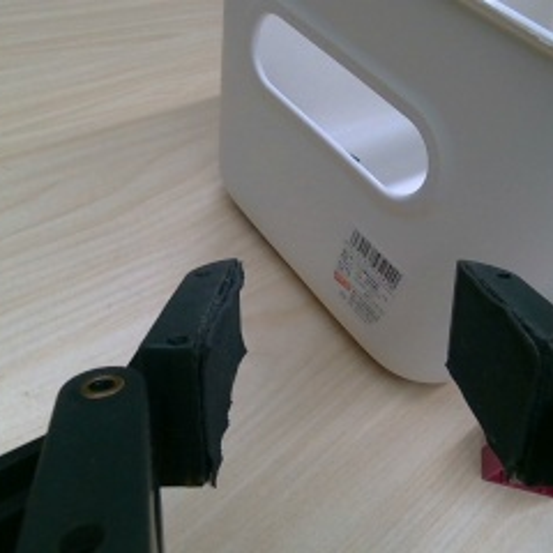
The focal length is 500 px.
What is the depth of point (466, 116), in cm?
12.2
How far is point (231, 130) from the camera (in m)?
0.218
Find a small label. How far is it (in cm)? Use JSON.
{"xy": [365, 275], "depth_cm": 18.2}
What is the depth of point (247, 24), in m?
0.178
